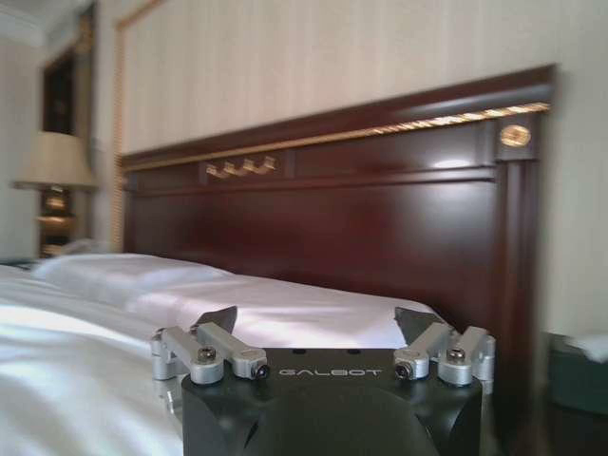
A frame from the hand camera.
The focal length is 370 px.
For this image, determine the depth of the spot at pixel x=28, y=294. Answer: Approx. 75.4 cm
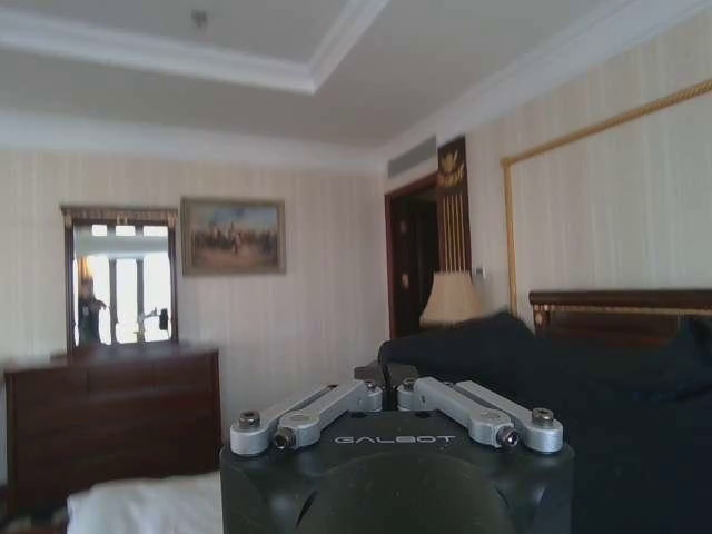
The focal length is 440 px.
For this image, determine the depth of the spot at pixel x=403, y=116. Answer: Approx. 325.8 cm
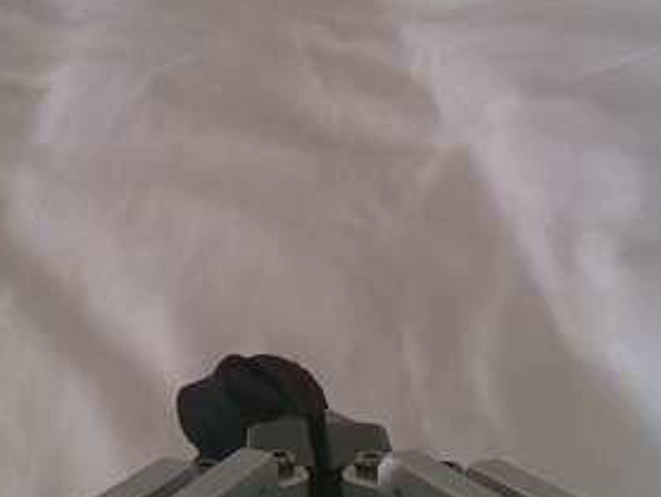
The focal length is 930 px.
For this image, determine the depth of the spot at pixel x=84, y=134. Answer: Approx. 66.1 cm
